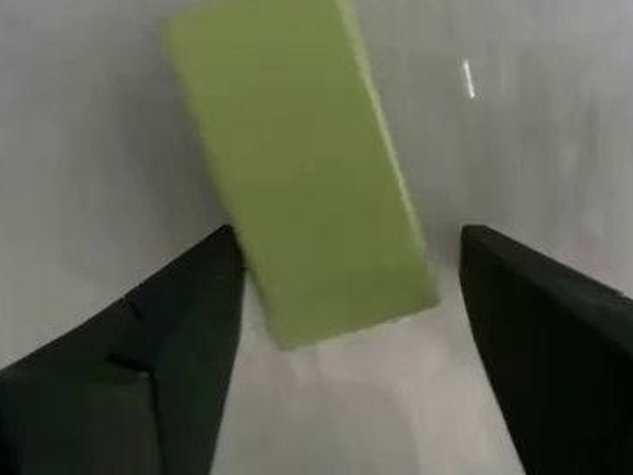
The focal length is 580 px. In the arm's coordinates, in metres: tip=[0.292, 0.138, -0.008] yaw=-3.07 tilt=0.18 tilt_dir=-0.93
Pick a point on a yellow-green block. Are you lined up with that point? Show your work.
Yellow-green block: pixel (299, 153)
Where the gripper would land: (366, 255)
Offset right in the picture ≈ -0.011 m
Offset up in the picture ≈ 0.023 m
Picture right, in the arm's axes = (cos(yaw), sin(yaw)) = (cos(-3.07), sin(-3.07)) = (-0.997, -0.072)
Picture up, in the arm's axes = (-sin(yaw), cos(yaw)) = (0.072, -0.997)
Move = offset right × picture right + offset up × picture up = -0.011 × (-0.997, -0.072) + 0.023 × (0.072, -0.997) = (0.013, -0.022) m
Target = tip + move = (0.292, 0.138) + (0.013, -0.022) = (0.305, 0.116) m
Distance to move = √(0.013² + (-0.022)²) = 0.026 m
Lined up (within 0.02 m)? 0.026 ≥ 0.02, so no
